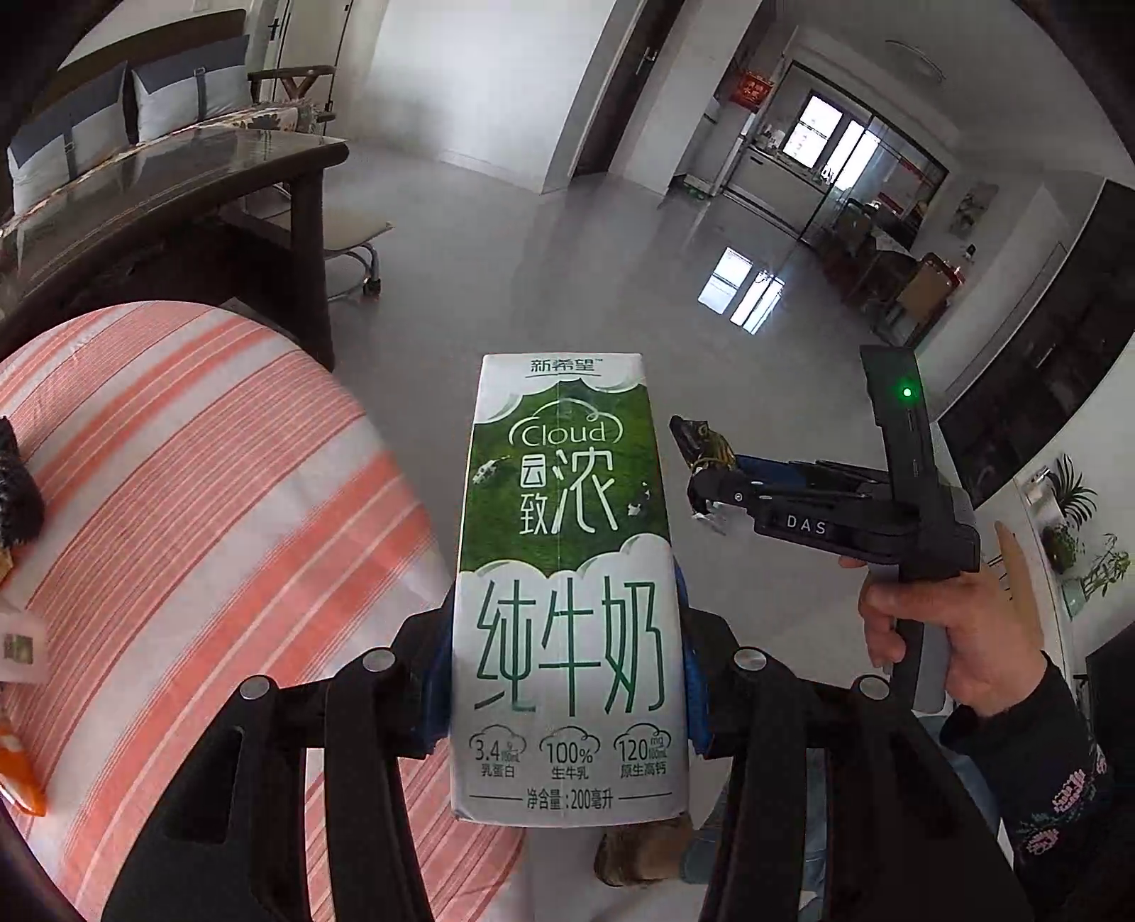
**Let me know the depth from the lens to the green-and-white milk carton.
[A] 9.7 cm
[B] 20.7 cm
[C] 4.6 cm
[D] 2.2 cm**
A

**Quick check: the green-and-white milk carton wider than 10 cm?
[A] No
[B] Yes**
A

